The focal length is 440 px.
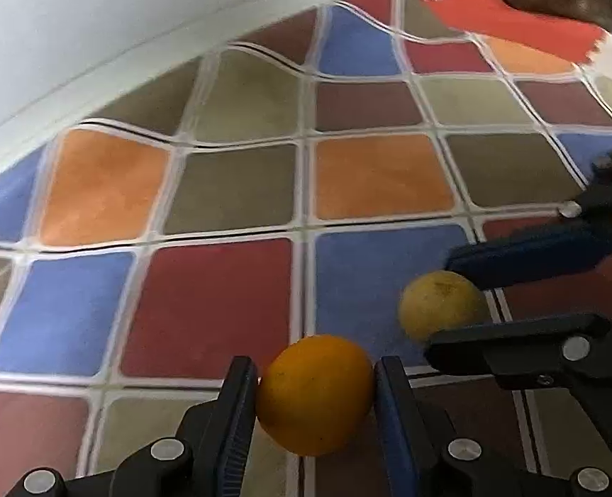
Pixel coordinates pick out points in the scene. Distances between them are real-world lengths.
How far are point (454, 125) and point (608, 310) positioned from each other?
5.68 inches

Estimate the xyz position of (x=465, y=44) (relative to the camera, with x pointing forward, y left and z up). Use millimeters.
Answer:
(331, -137, 178)

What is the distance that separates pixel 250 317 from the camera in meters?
0.16

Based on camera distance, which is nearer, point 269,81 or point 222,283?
point 222,283

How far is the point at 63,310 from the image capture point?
0.17m

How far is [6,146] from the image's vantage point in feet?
0.64

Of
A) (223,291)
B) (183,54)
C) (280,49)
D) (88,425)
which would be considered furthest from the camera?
(280,49)

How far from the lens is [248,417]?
0.10 metres

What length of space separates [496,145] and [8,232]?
27.1cm

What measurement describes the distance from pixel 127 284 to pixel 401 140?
16.3 cm

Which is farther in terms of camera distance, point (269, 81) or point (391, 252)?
point (269, 81)

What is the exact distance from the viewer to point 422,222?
0.19 metres

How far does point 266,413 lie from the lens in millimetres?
109

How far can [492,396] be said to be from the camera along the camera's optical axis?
13.1 cm

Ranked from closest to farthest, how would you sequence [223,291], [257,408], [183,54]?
[257,408] < [223,291] < [183,54]

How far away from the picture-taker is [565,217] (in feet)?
0.39

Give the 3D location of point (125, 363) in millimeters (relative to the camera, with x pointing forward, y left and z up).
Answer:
(154, 69, -44)

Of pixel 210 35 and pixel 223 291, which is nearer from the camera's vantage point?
pixel 223 291

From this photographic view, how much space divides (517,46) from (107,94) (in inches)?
12.88

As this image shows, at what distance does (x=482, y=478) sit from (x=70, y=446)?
0.451 feet

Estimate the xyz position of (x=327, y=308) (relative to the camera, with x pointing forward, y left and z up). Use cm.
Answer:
(16.4, -0.8, -2.3)

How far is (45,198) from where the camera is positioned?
20.0 centimetres

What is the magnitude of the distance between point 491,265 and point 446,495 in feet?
0.27
